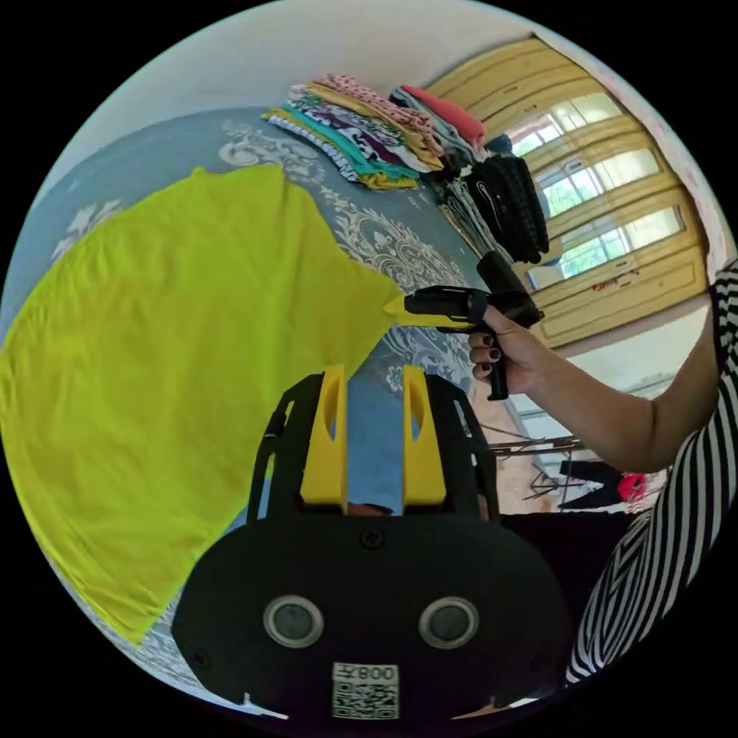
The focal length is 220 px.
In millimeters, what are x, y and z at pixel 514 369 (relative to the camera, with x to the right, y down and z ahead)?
(169, -7, 222)

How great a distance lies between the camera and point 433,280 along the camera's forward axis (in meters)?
0.463

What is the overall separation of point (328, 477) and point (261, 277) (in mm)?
238

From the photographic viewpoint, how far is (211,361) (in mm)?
164

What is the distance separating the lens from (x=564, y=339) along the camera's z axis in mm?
1456

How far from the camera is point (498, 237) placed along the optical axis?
0.737 meters

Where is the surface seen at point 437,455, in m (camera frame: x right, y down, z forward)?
(0.024, 0.030, 0.074)

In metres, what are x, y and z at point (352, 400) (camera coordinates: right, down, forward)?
(-0.023, 0.029, 0.244)

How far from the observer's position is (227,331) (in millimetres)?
179

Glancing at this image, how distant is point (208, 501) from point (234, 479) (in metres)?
0.032

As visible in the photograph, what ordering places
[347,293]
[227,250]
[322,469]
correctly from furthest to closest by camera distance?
[347,293] → [227,250] → [322,469]

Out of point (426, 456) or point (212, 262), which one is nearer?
point (426, 456)

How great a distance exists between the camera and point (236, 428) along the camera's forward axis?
164mm

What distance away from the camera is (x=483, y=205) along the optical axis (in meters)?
0.675

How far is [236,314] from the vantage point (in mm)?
187

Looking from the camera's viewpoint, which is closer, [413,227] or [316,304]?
[316,304]

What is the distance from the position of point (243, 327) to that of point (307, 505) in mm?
191

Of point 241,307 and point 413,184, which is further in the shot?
point 413,184

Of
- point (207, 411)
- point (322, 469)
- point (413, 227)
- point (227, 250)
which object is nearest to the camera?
point (322, 469)

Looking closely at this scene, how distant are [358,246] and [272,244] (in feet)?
0.563

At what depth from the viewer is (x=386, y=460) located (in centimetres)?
24.4

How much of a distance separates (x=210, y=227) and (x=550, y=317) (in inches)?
85.16

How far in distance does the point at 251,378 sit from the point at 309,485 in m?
0.155
